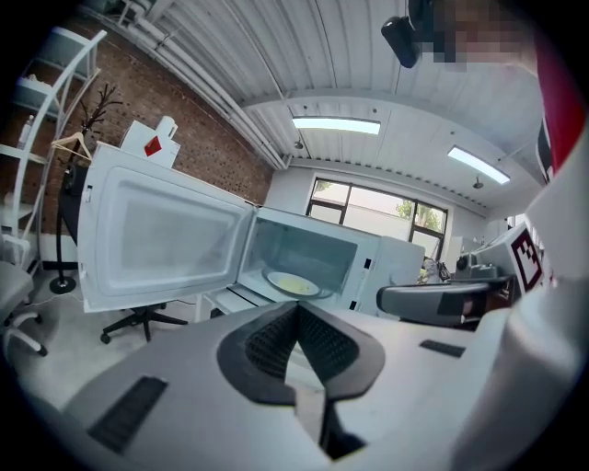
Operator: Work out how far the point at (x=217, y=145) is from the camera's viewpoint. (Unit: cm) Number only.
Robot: 186.7
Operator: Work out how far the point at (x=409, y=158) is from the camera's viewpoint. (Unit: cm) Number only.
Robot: 190.0
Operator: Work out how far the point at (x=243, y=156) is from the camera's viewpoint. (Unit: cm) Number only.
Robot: 244.1
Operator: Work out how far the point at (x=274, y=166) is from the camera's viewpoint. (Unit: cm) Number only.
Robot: 328.0
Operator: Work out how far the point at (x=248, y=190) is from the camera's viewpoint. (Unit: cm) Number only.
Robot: 285.8
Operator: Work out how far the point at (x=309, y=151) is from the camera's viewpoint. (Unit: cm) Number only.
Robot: 279.2
